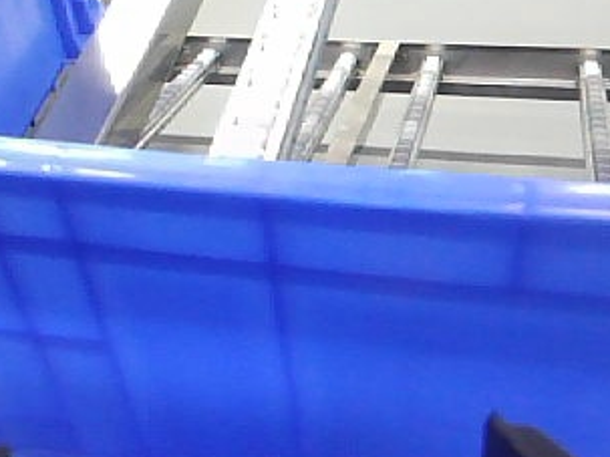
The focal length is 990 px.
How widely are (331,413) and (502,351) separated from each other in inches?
2.69

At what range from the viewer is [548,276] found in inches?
10.87

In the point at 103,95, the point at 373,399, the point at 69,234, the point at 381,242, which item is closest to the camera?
the point at 381,242

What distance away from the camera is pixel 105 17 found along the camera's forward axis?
629 mm

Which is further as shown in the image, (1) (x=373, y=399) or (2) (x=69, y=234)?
(1) (x=373, y=399)

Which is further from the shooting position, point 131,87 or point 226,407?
point 131,87

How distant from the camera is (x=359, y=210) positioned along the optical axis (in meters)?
0.27

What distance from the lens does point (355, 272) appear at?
28.8 centimetres

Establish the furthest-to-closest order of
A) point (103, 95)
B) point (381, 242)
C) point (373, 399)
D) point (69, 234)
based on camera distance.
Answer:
point (103, 95), point (373, 399), point (69, 234), point (381, 242)

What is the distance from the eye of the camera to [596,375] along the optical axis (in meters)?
0.30

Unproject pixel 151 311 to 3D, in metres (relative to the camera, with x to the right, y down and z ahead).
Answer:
(-0.050, 0.027, 0.320)

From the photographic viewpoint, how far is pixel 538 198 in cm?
26.6

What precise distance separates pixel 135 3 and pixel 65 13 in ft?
0.24

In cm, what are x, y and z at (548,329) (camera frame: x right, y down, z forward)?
(6.9, 2.9, 29.0)

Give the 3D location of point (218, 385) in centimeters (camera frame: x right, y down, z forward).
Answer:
(-3.0, 5.4, 34.1)

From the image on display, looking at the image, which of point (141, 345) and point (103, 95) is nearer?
point (141, 345)

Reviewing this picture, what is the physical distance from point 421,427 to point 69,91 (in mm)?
325

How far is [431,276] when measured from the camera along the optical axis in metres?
0.28

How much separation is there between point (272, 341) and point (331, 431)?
4.9 cm

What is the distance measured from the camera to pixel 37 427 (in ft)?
1.26

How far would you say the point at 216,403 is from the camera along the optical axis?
35.0cm

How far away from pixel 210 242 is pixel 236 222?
13 mm

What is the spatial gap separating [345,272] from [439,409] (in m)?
0.07
